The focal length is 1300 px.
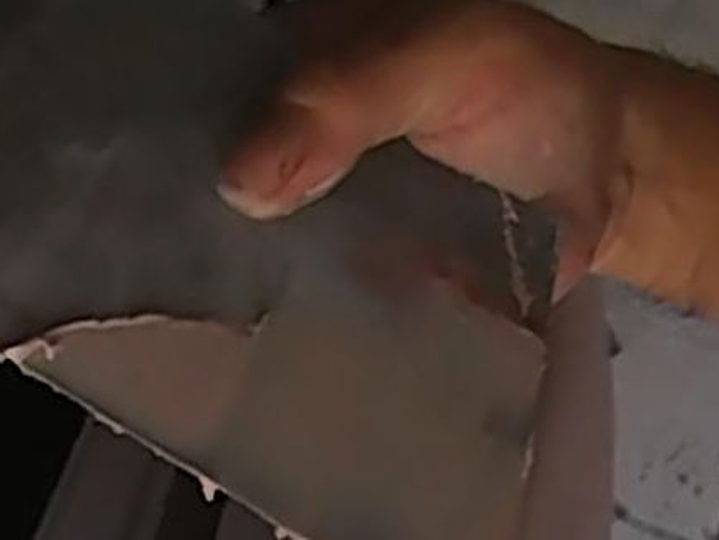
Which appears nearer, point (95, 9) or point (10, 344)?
point (10, 344)

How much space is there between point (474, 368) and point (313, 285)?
1.53 inches

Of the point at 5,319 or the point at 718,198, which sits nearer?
the point at 5,319

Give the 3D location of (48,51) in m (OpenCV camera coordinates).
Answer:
(-0.060, -0.042, 0.253)

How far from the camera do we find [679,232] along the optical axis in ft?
1.16

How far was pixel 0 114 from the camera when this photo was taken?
24.5cm

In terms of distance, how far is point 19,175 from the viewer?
241mm

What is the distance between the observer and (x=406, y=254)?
0.903 feet

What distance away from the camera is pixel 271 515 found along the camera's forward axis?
23.9cm

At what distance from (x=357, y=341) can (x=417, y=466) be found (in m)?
0.03

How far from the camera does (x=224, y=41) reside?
0.901ft

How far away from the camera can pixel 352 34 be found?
0.914ft

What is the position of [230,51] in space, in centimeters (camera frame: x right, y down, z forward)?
(-2.7, -4.6, 27.5)

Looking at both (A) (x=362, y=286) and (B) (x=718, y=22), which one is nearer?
(A) (x=362, y=286)

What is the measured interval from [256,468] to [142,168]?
6.3 cm

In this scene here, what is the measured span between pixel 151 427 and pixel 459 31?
0.10 m

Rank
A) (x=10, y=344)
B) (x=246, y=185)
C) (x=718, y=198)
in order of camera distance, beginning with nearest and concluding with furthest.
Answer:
(x=10, y=344)
(x=246, y=185)
(x=718, y=198)

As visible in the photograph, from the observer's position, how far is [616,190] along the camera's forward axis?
332mm

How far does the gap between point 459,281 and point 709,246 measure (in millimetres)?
111

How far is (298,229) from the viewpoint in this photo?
0.862 feet

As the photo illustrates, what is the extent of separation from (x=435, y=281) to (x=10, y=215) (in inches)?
3.53

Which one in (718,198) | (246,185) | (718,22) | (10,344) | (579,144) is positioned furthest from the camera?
(718,22)

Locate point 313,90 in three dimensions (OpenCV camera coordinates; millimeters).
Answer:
(-9, -35, 258)
